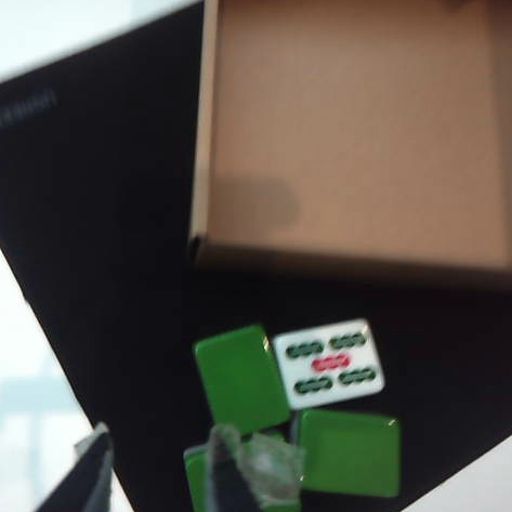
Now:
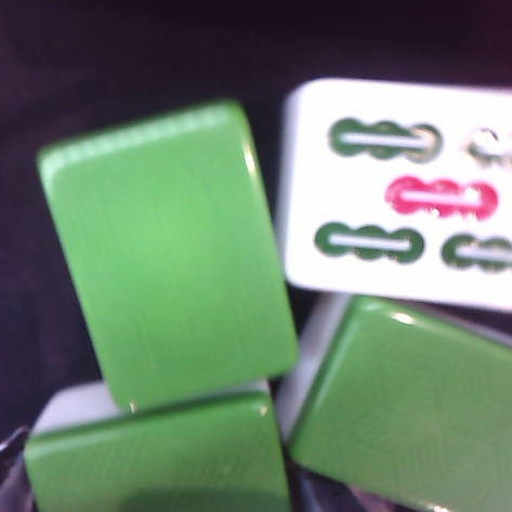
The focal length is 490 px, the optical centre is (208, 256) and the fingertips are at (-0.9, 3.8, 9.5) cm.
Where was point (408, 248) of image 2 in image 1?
[327, 383]
